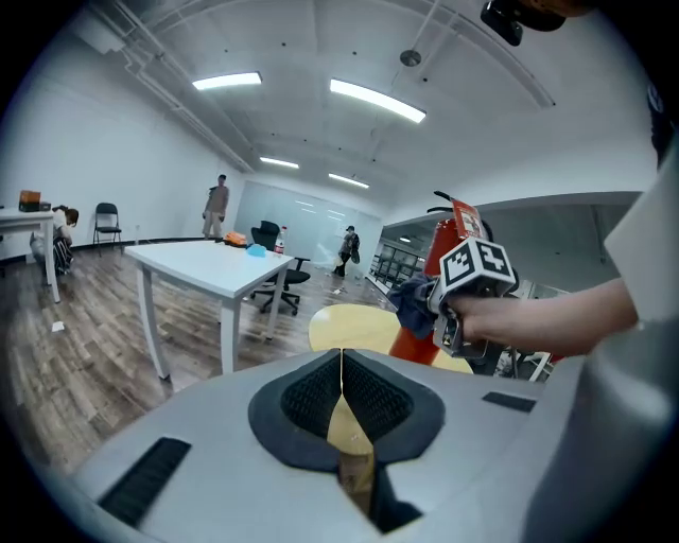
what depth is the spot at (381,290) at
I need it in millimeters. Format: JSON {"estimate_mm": 4522}
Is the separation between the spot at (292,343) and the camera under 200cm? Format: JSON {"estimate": true}
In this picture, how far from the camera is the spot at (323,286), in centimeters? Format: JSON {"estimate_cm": 340.1}
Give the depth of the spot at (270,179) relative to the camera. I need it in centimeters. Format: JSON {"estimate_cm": 522.7}
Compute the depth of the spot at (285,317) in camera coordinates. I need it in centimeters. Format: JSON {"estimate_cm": 180.1}
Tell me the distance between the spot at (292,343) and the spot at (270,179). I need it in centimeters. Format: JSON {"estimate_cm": 602.5}
